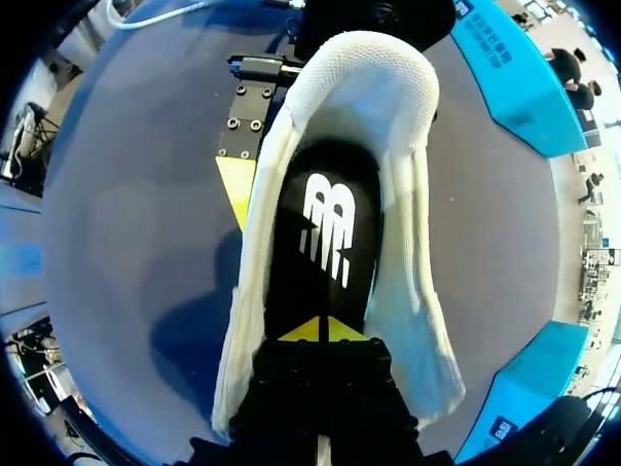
(1) Is the black insole at (326, 234) nearer than 5.6 cm to the camera or not?
Solution: No
(2) Need depth of the surface at (462, 224) from the camera. Give it in cm.
Solution: 18.2 cm
(3) Give the 3D distance separating the black insole at (326, 234) and the surface at (462, 224). Give it in cm.
Solution: 16.1 cm
(4) Can you see whether the surface at (353, 64) or the surface at (462, 377) is farther from the camera?
Solution: The surface at (462, 377)
